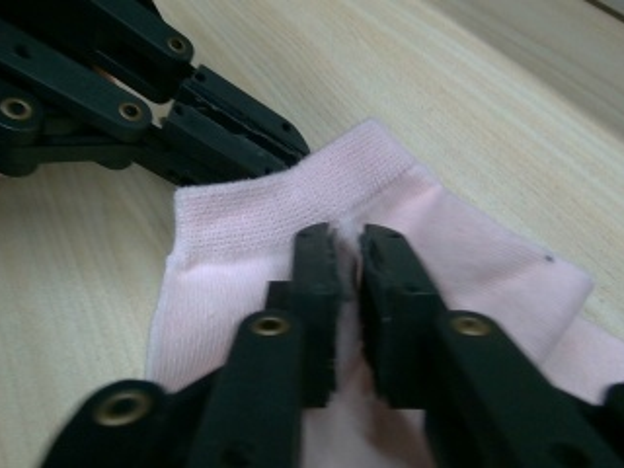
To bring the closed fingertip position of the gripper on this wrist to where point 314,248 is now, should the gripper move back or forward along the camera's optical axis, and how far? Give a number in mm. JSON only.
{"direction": "back", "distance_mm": 27}

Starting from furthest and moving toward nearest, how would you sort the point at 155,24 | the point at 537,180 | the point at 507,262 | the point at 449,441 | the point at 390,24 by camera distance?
the point at 390,24 → the point at 537,180 → the point at 155,24 → the point at 507,262 → the point at 449,441

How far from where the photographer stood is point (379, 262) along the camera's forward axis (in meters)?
0.081

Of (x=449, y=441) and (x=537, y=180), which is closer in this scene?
(x=449, y=441)

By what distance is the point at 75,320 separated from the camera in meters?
0.128

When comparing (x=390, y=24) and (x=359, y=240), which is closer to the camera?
(x=359, y=240)

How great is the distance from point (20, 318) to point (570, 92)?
0.638 feet

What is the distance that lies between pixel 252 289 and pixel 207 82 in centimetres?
5.9

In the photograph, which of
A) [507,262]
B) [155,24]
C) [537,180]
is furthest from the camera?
[537,180]

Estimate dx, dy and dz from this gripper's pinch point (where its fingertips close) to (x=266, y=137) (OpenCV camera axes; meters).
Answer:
(-0.021, -0.033, 0.003)

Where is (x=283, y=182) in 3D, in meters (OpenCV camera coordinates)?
(-0.006, -0.012, 0.095)

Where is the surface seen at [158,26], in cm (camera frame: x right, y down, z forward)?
(-4.0, -5.5, 11.0)

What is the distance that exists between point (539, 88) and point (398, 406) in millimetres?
125

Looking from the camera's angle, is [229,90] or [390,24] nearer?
[229,90]

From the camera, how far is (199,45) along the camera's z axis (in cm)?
17.7

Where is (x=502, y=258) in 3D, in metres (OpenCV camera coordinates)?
(0.040, 0.005, 0.089)

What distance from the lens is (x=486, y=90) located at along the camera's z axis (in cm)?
14.9

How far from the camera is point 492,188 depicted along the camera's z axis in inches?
5.20

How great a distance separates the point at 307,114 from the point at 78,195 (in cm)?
8.6

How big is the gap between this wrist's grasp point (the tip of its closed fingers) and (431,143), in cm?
5.7

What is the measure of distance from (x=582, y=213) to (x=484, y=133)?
1.53 inches

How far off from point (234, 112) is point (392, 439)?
0.088 metres

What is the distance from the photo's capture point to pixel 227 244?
90 millimetres

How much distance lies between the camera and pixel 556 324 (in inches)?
3.28

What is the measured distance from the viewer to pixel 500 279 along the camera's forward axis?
0.287ft

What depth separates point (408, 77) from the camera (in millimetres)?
156

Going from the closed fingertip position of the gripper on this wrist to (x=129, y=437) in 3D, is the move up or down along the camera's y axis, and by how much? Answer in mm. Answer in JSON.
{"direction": "down", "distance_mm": 18}
